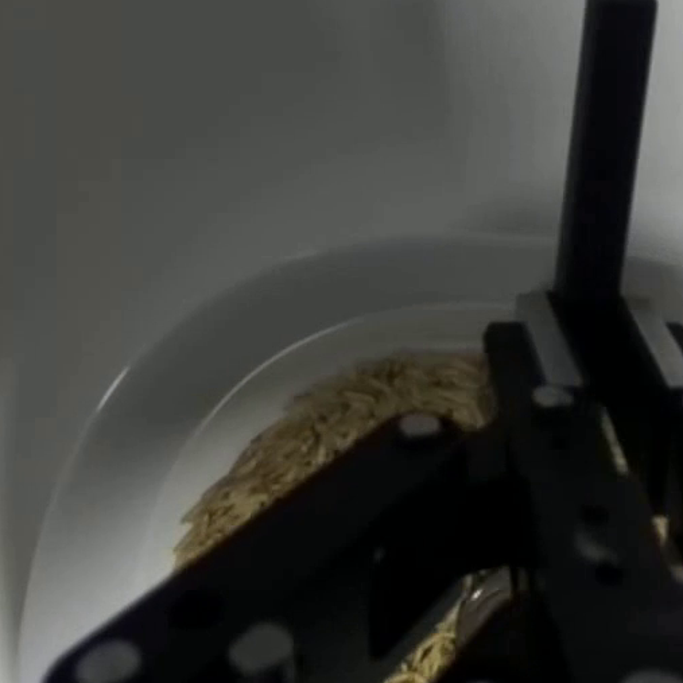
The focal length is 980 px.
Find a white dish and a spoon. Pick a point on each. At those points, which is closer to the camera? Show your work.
White dish: at (108, 505), depth ~ 21.6 cm
Spoon: at (608, 136), depth ~ 15.7 cm
Compare the depths: 15.7 < 21.6
Closer: spoon
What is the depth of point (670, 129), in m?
0.208
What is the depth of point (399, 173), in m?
0.210
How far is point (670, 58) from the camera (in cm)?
20.3
